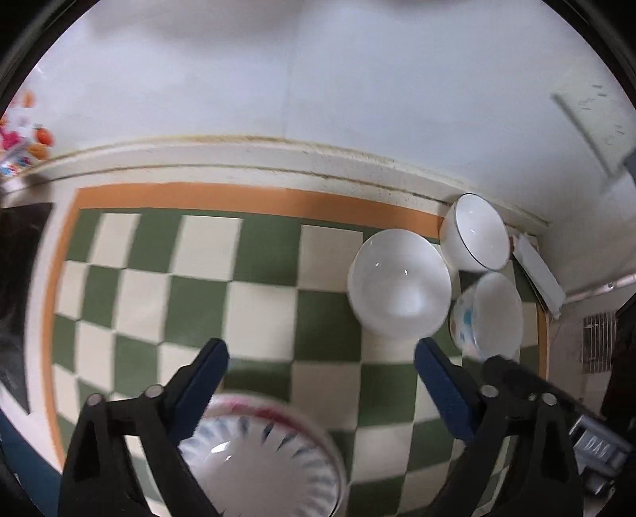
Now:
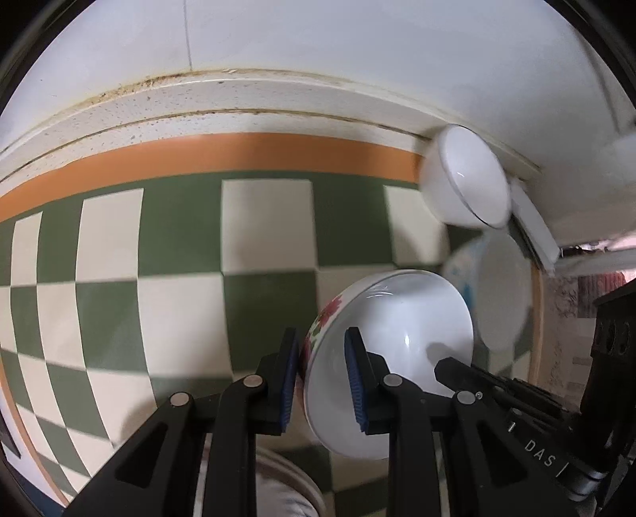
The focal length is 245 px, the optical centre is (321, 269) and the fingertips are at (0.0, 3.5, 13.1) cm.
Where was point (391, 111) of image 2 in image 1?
[422, 183]
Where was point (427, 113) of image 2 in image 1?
[449, 184]
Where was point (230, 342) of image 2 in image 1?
[296, 338]
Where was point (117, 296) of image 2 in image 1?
[208, 291]
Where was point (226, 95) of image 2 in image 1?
[306, 162]
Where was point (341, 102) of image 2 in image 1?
[386, 176]
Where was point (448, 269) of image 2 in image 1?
[457, 302]
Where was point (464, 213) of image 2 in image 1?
[469, 260]
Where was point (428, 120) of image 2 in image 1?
[449, 190]
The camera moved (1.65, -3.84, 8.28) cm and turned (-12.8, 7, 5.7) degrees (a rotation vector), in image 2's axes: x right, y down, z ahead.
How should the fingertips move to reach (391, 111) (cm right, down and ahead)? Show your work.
Match in image 1: (422, 183)
Lens distortion: too large to triangulate
Estimated depth: about 21.4 cm
Right of the camera: about 7.5 cm
Down from the camera: about -16.9 cm
From the fingertips = (right, down, depth) - fingertips = (7.5, -16.9, 21.4) - (0.0, 3.5, 13.1) = (7.5, -20.4, 8.3) cm
Between the fingers? no
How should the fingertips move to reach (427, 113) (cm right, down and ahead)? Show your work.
Match in image 1: (449, 184)
Lens distortion: too large to triangulate
Estimated depth: about 21.4 cm
Right of the camera: about 12.0 cm
Down from the camera: about -17.5 cm
From the fingertips = (right, down, depth) - fingertips = (12.0, -17.5, 21.4) - (0.0, 3.5, 13.1) = (12.0, -21.0, 8.3) cm
Between the fingers? no
